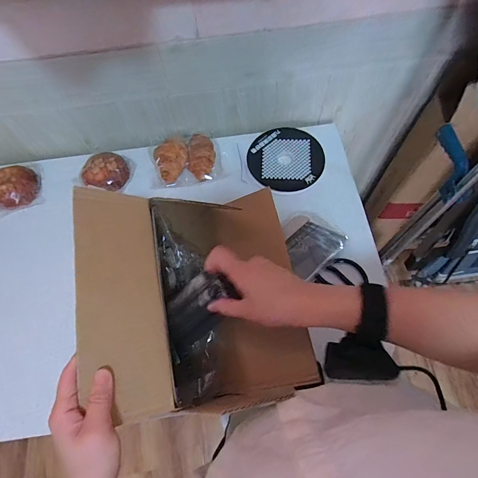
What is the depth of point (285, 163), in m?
0.760
